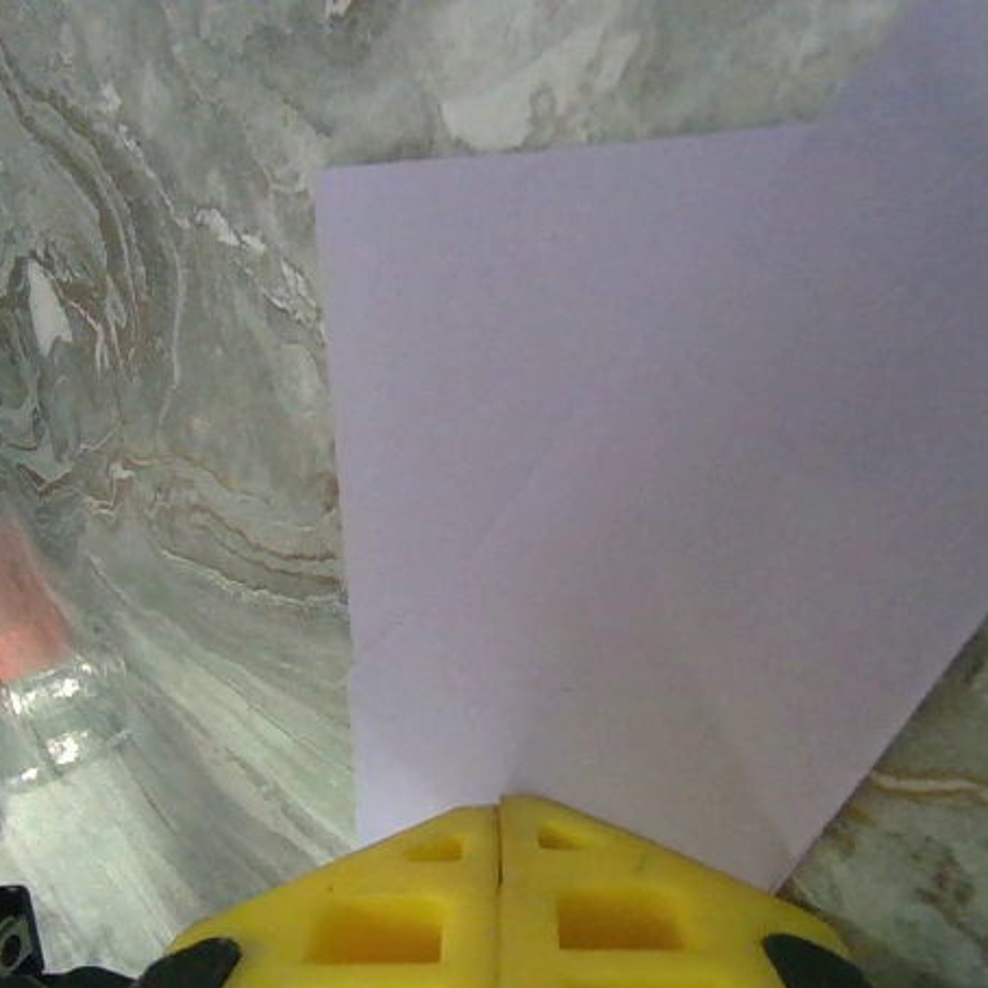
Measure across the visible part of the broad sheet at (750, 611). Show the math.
True span ≈ 5.9 cm
Endpoints: (750, 131), (750, 882)
Span in the image = 882 − 131 = 751 px
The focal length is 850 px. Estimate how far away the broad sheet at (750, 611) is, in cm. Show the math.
Distance from the camera = focal length × true span / span in the image = 850 × 5.9 / 751 = 6.7 cm
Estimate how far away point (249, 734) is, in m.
0.145
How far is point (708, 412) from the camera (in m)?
0.063
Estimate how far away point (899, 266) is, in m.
0.051
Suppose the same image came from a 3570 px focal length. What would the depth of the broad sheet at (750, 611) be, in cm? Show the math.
Distance from the camera = focal length × true span / span in the image = 3570 × 5.9 / 751 = 28.0 cm
